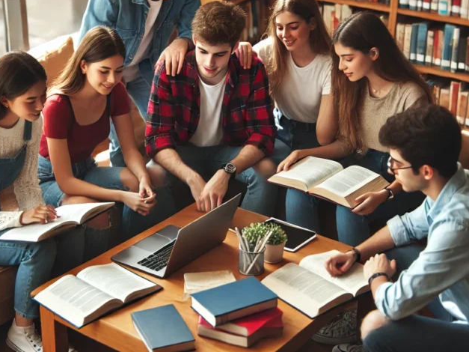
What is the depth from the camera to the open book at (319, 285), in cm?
239.3
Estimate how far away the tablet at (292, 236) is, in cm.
271.7
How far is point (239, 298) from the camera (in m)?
2.201
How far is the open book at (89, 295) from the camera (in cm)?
233.2
